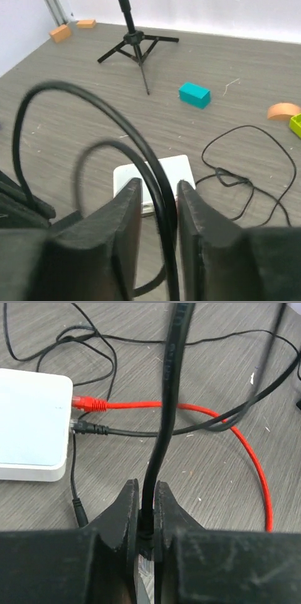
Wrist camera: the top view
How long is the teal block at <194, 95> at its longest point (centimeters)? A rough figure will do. ~6 cm
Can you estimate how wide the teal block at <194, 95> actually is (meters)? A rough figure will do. ~0.04 m
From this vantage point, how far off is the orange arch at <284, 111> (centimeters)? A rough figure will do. ~41 cm
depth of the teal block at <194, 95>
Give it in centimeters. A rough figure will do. ~45 cm
